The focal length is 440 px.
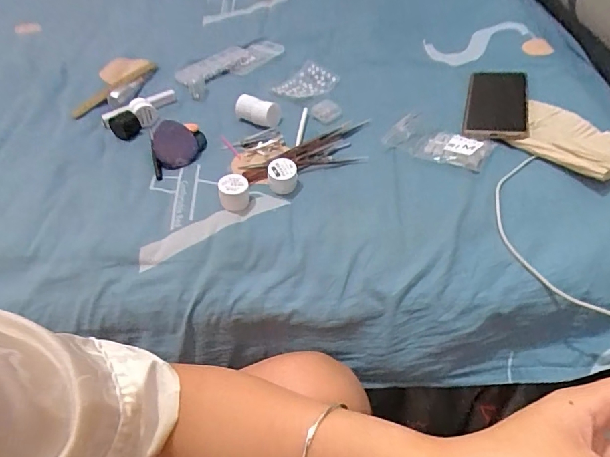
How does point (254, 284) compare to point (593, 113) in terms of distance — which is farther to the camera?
point (593, 113)

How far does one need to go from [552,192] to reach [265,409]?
38.6cm

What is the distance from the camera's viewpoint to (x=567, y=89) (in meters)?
0.624

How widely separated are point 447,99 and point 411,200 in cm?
19.5

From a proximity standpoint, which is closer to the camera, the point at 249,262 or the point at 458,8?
the point at 249,262

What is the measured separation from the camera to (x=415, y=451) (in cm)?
25.2

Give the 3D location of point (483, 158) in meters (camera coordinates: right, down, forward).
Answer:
(0.211, -0.082, 0.522)

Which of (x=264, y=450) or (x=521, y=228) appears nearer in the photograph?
(x=264, y=450)

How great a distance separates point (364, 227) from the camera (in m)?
0.488

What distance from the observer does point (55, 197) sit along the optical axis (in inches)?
21.76

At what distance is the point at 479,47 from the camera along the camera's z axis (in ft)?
2.322

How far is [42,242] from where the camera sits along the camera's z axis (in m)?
0.514

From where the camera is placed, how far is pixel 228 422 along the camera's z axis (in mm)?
300

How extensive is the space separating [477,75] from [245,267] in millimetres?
448

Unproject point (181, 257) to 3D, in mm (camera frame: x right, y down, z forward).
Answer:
(-134, 32, 481)

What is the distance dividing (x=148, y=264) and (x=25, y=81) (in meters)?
0.510

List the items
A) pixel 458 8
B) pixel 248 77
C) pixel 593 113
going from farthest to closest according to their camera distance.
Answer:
pixel 458 8 → pixel 248 77 → pixel 593 113

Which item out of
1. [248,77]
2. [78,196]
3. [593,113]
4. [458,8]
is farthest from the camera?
[458,8]

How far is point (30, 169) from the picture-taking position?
1.970 feet

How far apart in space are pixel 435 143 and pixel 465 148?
0.117 feet

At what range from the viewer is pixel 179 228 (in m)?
0.498

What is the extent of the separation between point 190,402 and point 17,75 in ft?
2.420

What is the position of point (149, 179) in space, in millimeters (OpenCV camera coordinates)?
(-194, -61, 554)
